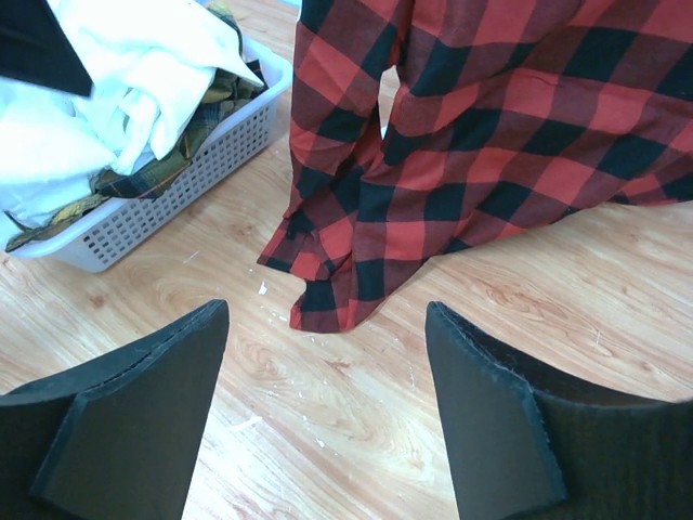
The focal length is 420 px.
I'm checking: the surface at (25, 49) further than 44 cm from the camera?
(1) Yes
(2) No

(2)

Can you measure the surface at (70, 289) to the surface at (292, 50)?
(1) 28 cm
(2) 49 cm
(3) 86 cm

(2)

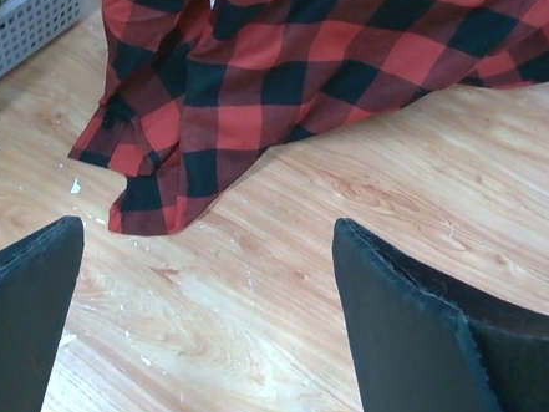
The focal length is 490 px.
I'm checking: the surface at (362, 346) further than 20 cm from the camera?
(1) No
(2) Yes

(1)

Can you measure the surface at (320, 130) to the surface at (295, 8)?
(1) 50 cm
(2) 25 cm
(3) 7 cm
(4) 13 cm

(4)

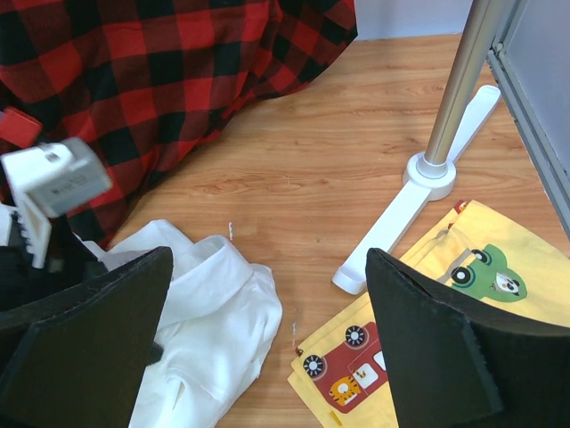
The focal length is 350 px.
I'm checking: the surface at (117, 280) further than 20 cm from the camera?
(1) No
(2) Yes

(1)

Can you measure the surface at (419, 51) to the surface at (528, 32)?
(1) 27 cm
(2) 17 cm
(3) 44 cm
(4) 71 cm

(2)

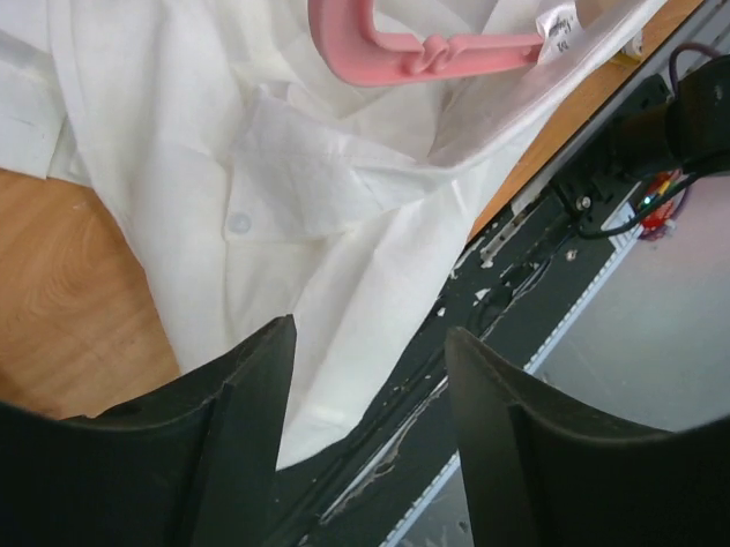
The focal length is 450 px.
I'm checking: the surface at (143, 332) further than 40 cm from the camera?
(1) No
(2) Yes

(1)

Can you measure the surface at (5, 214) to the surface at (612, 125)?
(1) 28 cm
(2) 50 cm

(2)

